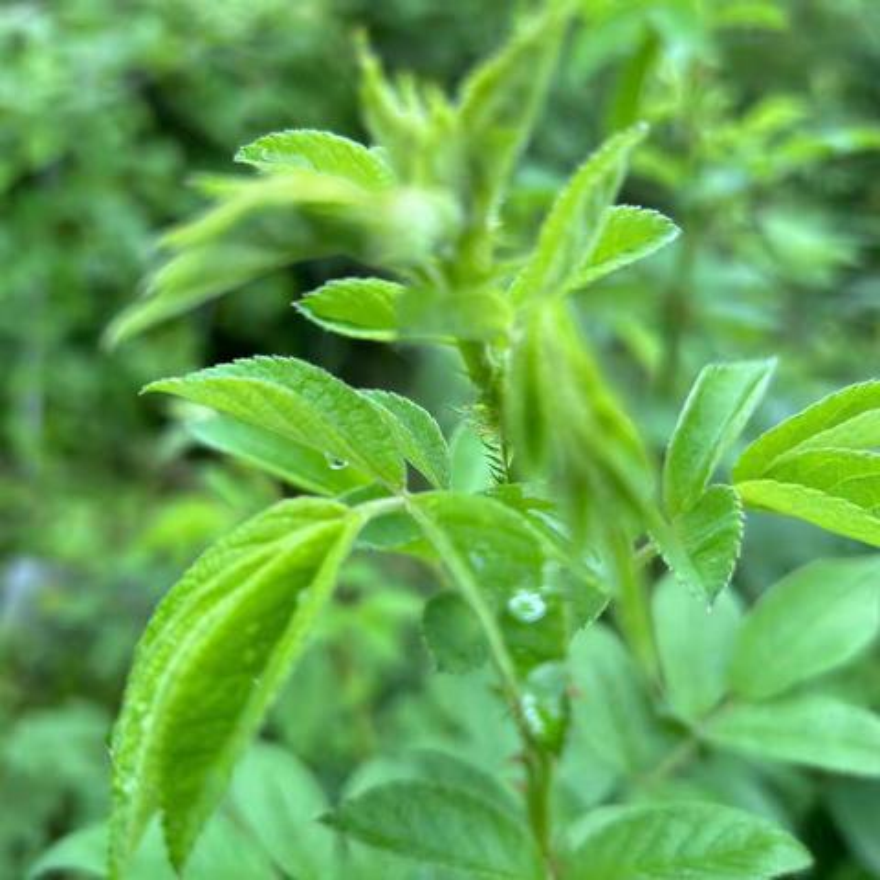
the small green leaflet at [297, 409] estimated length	0.03 metres
